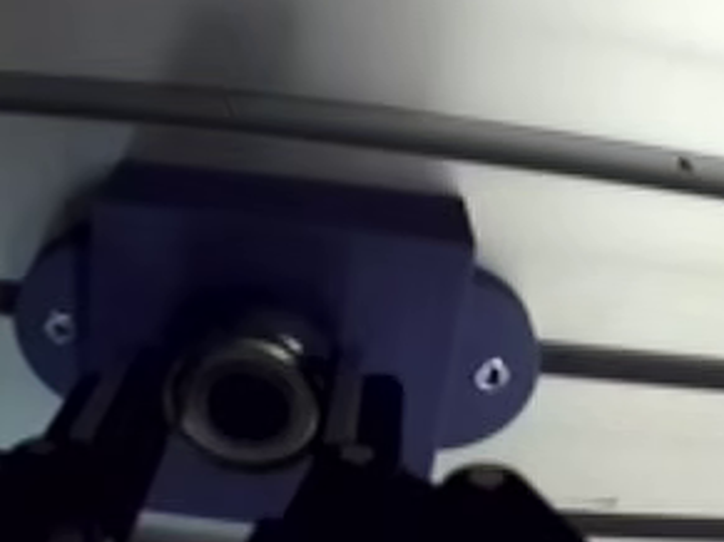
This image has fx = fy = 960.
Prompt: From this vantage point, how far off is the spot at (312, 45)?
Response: 18.9 cm

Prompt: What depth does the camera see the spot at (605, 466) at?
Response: 23.5 cm

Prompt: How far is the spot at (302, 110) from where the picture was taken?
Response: 20.1 cm

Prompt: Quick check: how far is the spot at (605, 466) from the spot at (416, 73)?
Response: 11.2 cm

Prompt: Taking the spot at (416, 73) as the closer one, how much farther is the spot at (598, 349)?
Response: 3.6 cm

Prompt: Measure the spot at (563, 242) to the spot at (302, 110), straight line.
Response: 6.4 cm

